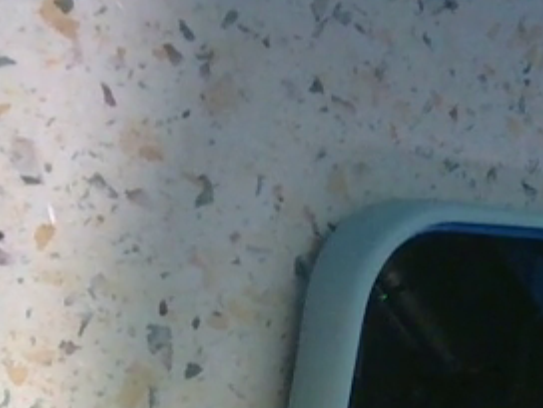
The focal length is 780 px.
Quick one: depth of point (398, 149)? A rough figure will do. The camera is 107 millimeters from point (398, 149).
Identify the one closer to the camera: point (522, 295) or point (22, 159). point (22, 159)
What depth would a depth sensor at the camera report for point (322, 99)? A rough figure will do. About 100 millimeters.
What is the distance between the camera and point (288, 81)? A rough figure will do. Somewhere near 97 millimeters.
Checking: how far is point (412, 343) from my camera right now? A rough figure will do. Point (412, 343) sits about 98 millimeters away.
Measure how far point (22, 159) and point (322, 99) are from each other. A rough figure will do. Just about 38 millimeters.
Need depth of point (184, 83) from the camera. A rough figure will do. Close to 89 millimeters.
